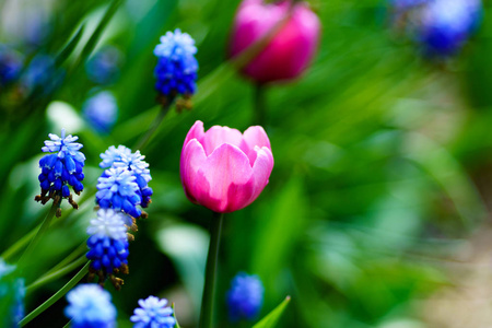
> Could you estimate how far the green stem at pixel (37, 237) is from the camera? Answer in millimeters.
Around 491 millimeters.
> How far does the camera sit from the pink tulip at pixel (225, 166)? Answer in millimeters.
About 527 millimeters.
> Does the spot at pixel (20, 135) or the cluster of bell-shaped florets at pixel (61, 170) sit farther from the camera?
Farther: the spot at pixel (20, 135)
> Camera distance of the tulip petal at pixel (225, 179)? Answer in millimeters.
About 525 millimeters from the camera.
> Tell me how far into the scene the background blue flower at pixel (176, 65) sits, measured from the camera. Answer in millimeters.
About 591 millimeters.
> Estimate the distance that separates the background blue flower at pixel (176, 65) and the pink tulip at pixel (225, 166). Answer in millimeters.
roughly 94 millimeters
